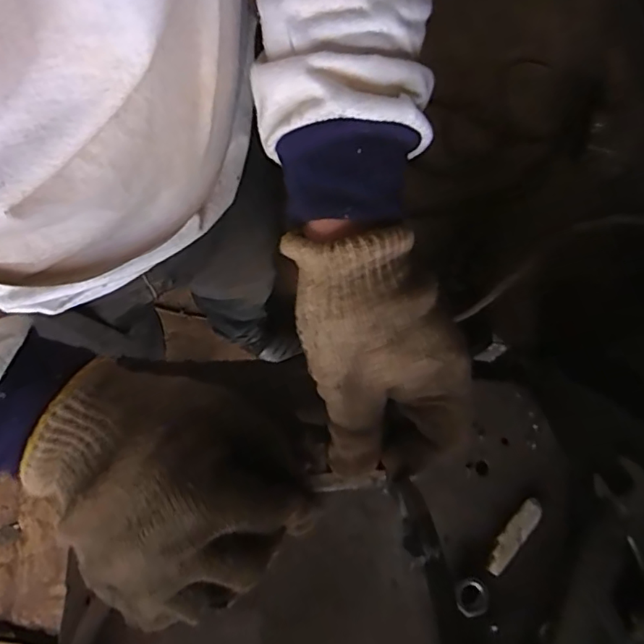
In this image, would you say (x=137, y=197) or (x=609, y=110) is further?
(x=609, y=110)

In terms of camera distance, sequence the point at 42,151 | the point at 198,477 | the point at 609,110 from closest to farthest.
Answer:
the point at 42,151 < the point at 198,477 < the point at 609,110

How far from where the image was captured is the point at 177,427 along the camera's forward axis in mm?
252

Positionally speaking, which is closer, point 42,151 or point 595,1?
point 42,151

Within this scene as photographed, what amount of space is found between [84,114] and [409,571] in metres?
0.28

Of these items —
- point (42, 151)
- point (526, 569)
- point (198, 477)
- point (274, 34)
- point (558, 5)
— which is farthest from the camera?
point (558, 5)

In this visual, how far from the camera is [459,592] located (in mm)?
296

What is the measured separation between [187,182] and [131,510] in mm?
173

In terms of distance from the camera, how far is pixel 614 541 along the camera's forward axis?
307 mm

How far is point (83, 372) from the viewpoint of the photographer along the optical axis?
0.27 m

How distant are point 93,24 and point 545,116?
4.501 ft

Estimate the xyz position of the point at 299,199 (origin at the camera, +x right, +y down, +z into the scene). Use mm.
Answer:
(-12, -63, 276)

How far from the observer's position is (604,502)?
32.5cm

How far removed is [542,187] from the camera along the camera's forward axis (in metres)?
1.32

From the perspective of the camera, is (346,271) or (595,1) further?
(595,1)

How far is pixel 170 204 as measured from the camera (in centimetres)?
30.2

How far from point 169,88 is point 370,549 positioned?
0.867 feet

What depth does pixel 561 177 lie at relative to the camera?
50.14 inches

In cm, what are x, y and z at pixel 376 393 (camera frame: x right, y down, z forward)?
(2.7, 3.5, 26.4)

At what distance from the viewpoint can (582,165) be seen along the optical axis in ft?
4.03

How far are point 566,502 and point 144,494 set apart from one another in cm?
23.4

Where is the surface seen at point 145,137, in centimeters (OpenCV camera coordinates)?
(-8.2, -8.6, 25.1)

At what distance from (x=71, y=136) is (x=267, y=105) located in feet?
0.33
